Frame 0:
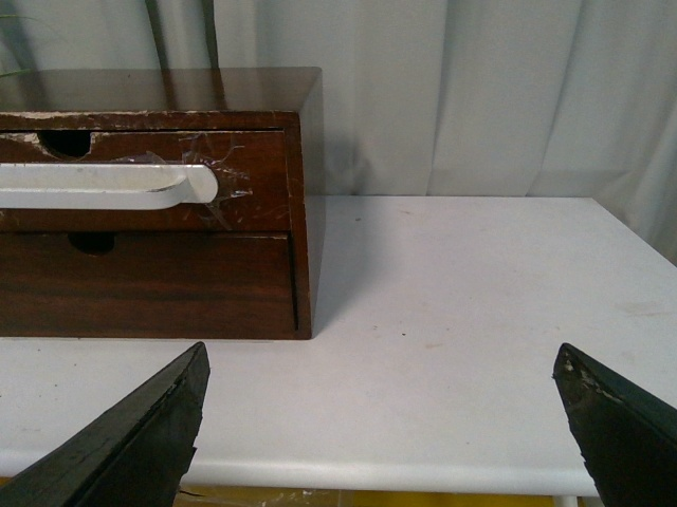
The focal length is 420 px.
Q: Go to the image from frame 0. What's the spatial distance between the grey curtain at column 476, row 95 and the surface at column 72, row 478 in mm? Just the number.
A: 630
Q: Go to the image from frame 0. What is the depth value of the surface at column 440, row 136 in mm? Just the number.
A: 622
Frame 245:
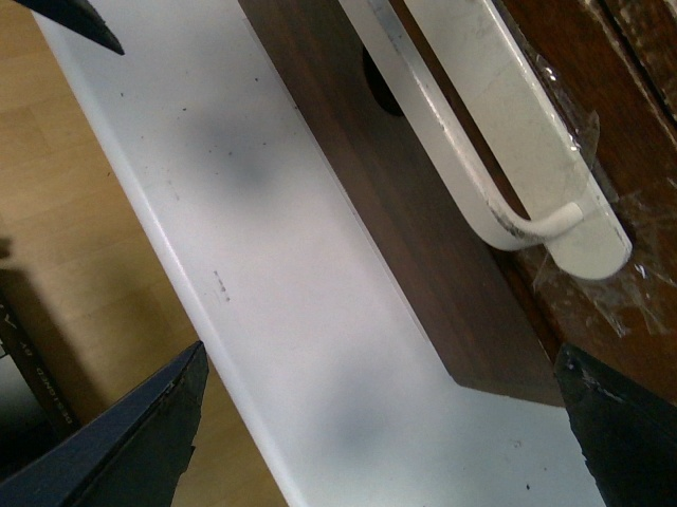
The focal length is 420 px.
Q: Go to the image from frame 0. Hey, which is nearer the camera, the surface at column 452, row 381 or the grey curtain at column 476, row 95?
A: surface at column 452, row 381
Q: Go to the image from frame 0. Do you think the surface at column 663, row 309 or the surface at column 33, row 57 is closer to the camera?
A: surface at column 663, row 309
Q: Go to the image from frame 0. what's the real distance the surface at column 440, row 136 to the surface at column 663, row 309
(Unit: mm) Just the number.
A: 353
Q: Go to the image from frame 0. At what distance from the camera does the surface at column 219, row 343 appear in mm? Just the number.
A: 398
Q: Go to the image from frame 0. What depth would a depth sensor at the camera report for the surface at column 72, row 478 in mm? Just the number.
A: 61
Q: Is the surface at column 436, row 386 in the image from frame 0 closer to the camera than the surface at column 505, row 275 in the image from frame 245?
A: No
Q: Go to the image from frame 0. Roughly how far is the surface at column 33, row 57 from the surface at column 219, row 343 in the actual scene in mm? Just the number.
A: 508
